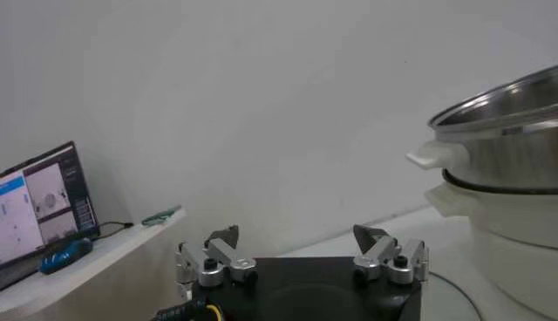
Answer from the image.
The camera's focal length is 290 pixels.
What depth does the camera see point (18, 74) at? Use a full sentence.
Point (18, 74) has a depth from the camera of 30.1 inches.
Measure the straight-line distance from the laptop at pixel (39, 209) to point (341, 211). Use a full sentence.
The estimated distance from point (341, 211) to the laptop at pixel (39, 209) is 30.1 inches.
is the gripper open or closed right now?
it looks open
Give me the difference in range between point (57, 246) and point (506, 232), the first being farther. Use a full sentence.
Behind point (506, 232), at a greater camera distance, sits point (57, 246), by 16.8 inches.
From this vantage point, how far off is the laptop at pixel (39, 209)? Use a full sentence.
In this image, the depth of the laptop at pixel (39, 209) is roughly 28.5 inches.
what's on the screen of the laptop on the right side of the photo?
the laptop is actually on the left side, and its screen shows some windows with a blue bar and greyish images.
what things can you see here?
there's a laptop, a blue and black object that looks like a mouse, a small green item, a stacked pot or steamer with white handles, some cables, a white wall and the gripper's two jaws.
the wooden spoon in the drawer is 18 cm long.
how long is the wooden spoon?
the wooden spoon is 18 cm long.
